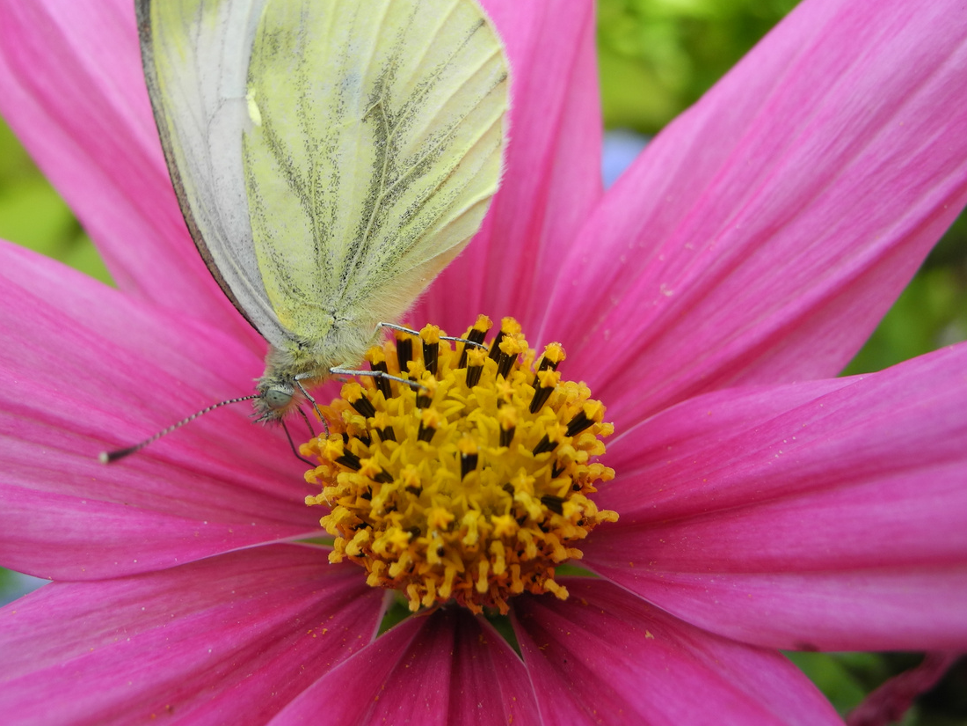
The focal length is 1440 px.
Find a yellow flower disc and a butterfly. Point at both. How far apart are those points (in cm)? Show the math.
Yellow flower disc: at (461, 469), depth ≈ 6.8 cm
Butterfly: at (316, 118), depth ≈ 7.6 cm
Gap in the image plane ≈ 1.9 cm
Depth gap = 7.6 − 6.8 = 0.8 cm
Total distance = √(gap in the image plane² + depth gap²) = √(1.9² + 0.8²) = 2.1 cm
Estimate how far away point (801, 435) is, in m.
0.06
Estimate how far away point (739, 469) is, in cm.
6.4
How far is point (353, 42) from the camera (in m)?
0.08
